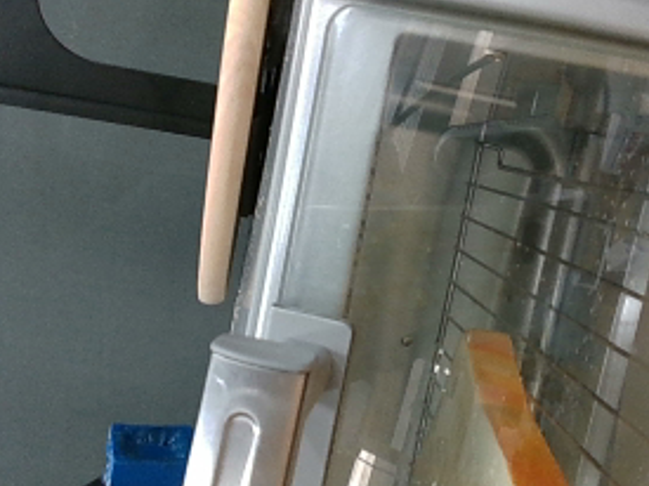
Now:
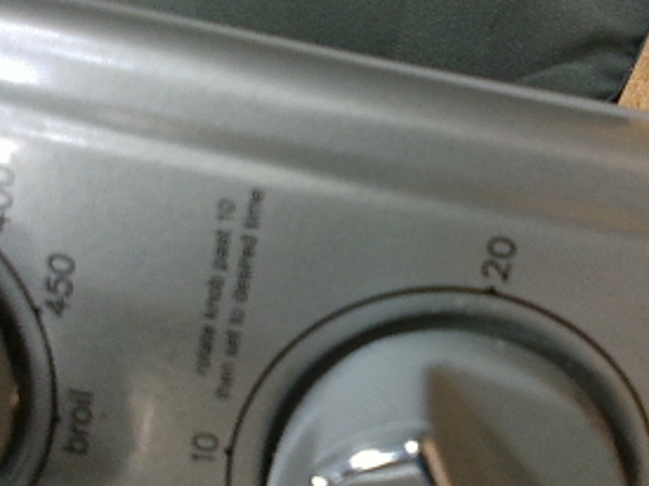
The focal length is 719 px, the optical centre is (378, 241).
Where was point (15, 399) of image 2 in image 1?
out of view
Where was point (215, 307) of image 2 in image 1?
out of view
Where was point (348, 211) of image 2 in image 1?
out of view
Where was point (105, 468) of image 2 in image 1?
out of view
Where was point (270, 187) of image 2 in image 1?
out of view
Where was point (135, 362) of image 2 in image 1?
out of view
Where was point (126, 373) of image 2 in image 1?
out of view
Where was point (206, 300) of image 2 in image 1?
out of view
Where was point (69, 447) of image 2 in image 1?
out of view
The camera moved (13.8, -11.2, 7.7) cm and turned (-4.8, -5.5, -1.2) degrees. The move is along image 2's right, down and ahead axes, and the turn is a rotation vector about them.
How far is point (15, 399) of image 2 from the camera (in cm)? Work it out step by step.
In image 1: out of view, so can't triangulate
Depth ≈ 7.2 cm
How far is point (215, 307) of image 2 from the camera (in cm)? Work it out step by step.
In image 1: out of view, so can't triangulate
Depth ≈ 7.0 cm
